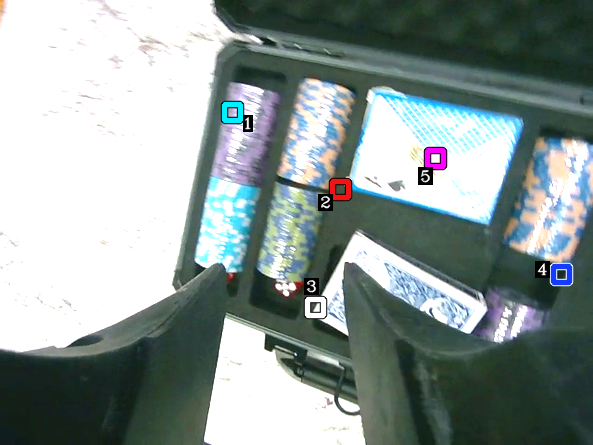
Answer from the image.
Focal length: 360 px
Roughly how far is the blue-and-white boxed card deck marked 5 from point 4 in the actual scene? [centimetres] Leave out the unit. 10.8
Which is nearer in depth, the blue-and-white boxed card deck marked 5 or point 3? blue-and-white boxed card deck marked 5
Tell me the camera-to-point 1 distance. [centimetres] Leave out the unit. 25.3
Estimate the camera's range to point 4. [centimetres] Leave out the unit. 22.5
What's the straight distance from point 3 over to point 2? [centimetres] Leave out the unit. 8.9
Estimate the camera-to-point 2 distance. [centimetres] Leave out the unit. 25.3
